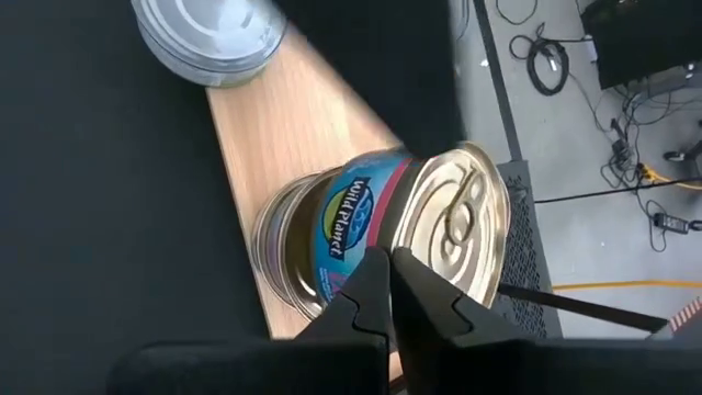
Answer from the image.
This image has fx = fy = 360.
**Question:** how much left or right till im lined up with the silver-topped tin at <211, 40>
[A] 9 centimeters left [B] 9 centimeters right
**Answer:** [A] 9 centimeters left

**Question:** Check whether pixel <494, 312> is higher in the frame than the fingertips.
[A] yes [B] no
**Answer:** [B] no

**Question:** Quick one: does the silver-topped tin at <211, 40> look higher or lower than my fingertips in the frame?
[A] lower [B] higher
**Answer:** [B] higher

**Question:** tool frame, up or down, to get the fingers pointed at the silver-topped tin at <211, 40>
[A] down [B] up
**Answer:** [B] up

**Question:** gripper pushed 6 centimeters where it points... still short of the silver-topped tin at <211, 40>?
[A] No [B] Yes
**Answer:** [B] Yes

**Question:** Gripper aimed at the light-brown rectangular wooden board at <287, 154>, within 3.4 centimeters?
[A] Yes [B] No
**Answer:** [B] No

